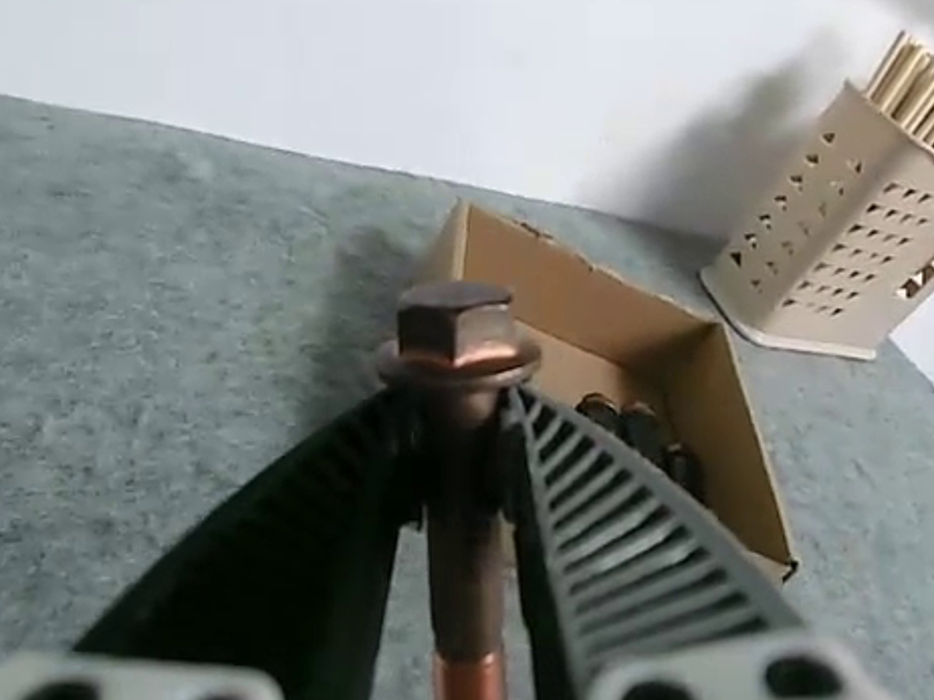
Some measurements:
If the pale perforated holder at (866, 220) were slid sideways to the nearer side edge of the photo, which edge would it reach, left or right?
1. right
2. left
1
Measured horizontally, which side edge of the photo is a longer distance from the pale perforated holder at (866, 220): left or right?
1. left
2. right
1
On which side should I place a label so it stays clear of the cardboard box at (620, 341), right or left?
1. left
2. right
1
